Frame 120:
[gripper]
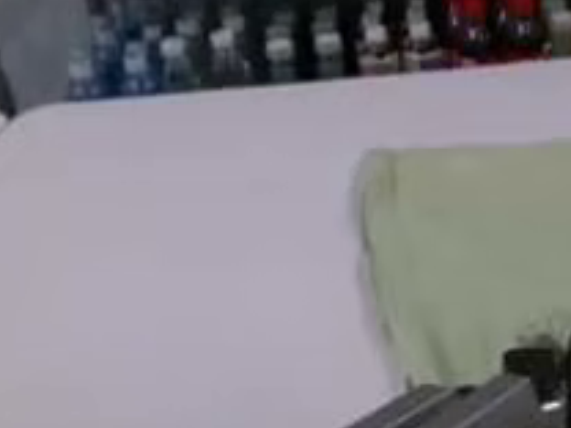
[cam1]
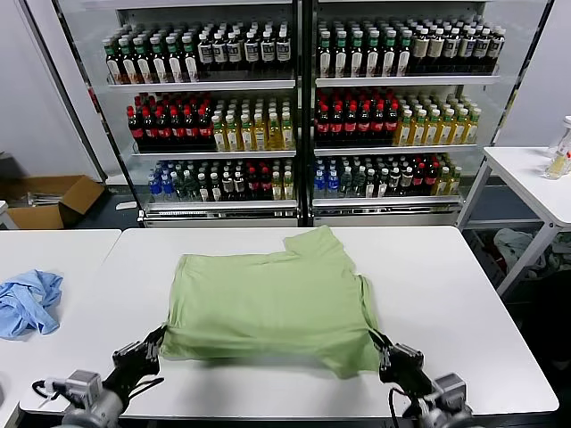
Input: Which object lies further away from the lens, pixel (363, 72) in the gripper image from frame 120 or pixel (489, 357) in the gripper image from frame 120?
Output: Pixel (363, 72) in the gripper image from frame 120.
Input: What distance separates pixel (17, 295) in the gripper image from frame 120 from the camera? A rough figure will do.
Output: Roughly 50 cm from the viewpoint.
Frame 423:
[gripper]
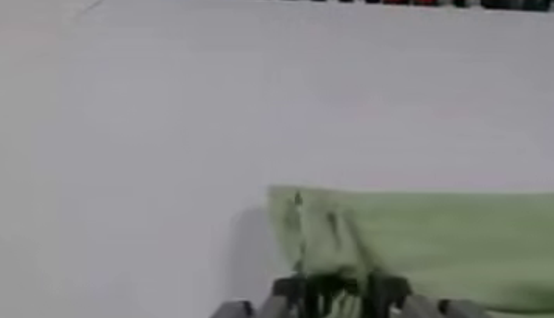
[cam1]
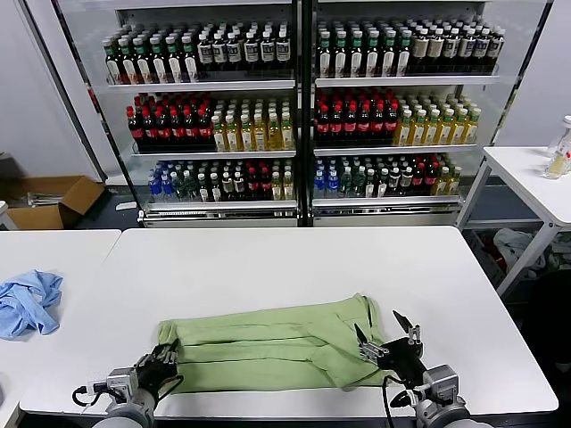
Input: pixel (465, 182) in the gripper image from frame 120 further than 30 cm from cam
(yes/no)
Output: Yes
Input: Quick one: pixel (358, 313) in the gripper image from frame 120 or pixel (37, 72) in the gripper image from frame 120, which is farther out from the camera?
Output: Pixel (37, 72) in the gripper image from frame 120, I'd say.
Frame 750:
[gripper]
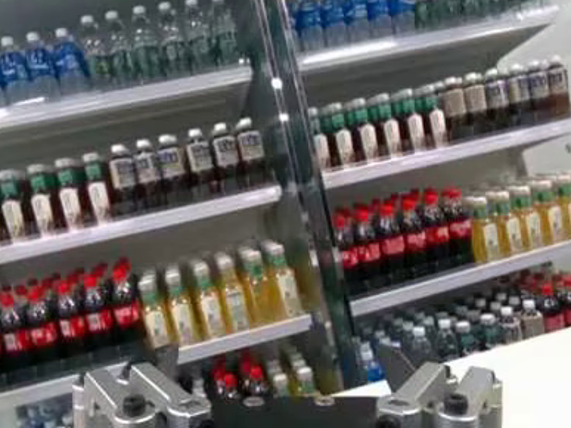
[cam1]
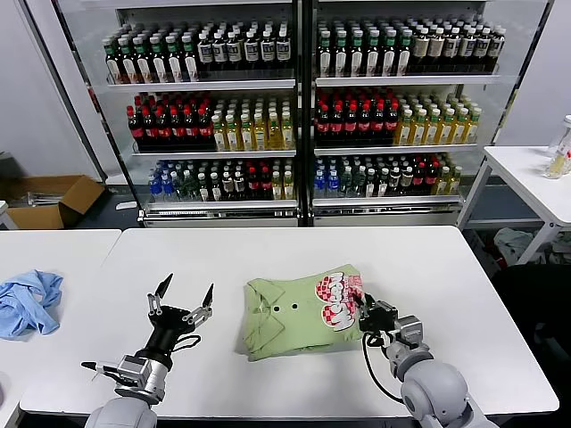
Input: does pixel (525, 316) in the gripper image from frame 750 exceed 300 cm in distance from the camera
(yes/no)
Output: No
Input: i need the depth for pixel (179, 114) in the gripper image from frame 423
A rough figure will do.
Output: The depth is 39 cm.
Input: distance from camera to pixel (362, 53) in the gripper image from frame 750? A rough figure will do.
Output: Somewhere near 148 cm.
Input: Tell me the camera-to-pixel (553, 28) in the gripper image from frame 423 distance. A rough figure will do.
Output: Estimated at 51 cm.
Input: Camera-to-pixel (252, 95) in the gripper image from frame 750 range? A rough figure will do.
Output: Close to 139 cm.
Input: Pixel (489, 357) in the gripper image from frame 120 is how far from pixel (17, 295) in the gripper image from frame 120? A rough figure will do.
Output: 25 cm or so.
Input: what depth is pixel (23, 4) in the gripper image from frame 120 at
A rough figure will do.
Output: It's 142 cm away.
